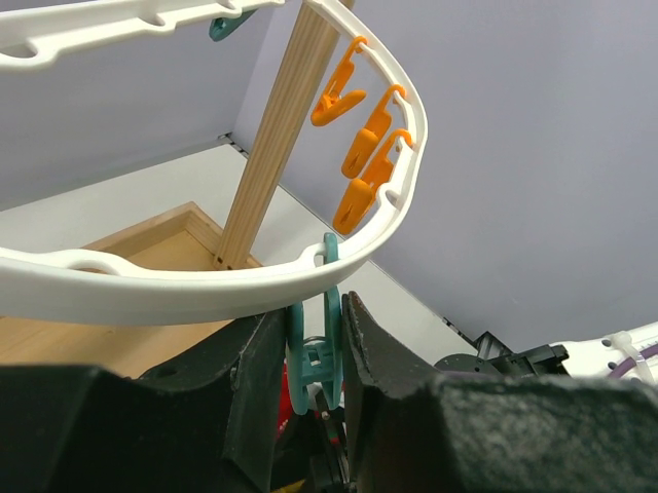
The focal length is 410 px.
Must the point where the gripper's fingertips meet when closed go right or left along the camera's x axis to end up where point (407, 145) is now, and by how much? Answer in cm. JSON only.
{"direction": "right", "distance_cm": 4.9}

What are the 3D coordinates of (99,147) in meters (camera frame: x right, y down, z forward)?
(-0.375, -0.171, 0.661)

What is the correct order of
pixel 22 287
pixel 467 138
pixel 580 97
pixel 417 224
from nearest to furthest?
pixel 22 287
pixel 580 97
pixel 467 138
pixel 417 224

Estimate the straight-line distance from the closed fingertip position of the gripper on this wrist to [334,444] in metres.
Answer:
0.188

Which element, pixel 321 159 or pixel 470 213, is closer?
pixel 470 213

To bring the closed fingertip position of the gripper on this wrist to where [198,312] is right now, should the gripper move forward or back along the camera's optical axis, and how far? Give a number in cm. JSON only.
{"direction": "back", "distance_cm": 5.0}

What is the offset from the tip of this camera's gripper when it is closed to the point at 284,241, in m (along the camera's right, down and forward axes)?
(-0.076, -0.035, 0.623)

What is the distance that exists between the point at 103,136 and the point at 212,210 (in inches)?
8.28

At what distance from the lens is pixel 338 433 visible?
299 millimetres

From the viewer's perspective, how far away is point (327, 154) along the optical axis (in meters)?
0.863

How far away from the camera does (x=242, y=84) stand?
864mm

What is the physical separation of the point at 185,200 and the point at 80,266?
2.224ft

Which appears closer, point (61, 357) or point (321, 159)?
point (61, 357)

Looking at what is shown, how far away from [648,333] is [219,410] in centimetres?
40.8

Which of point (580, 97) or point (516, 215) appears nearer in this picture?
point (580, 97)

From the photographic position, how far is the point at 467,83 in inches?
26.49

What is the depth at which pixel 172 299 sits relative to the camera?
0.300 ft

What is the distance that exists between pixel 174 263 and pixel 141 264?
1.87 inches

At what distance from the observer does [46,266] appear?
0.077 meters

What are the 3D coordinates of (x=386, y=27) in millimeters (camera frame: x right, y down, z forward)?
(103, -391, 699)

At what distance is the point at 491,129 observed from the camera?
68.3cm

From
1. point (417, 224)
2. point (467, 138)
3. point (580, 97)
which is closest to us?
point (580, 97)

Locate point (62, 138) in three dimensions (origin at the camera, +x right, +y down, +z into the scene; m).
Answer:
(-0.394, -0.168, 0.595)

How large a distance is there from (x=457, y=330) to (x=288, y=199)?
45.1 centimetres

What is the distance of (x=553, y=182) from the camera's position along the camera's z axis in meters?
0.670

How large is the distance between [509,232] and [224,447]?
764 millimetres

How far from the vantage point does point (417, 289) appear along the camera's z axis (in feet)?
2.910
